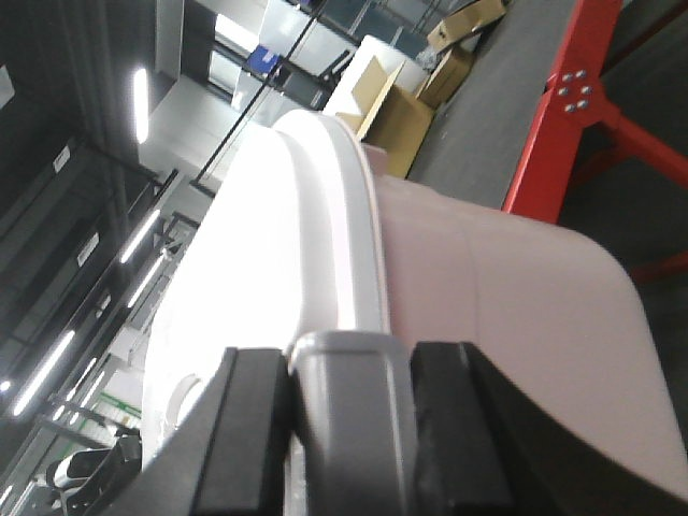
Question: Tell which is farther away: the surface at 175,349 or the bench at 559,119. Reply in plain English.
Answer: In terms of distance to the camera, between the surface at 175,349 and the bench at 559,119 the larger belongs to the bench at 559,119.

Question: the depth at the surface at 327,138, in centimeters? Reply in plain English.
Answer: Looking through the camera, the surface at 327,138 is about 18.6 centimeters away.

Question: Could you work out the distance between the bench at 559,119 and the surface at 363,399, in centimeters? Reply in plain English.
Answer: Between the bench at 559,119 and the surface at 363,399, the distance is 102.2 centimeters.

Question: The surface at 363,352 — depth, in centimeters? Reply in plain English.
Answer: The estimated depth of the surface at 363,352 from the camera is 10.4 centimeters.

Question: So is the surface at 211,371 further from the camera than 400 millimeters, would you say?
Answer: No.

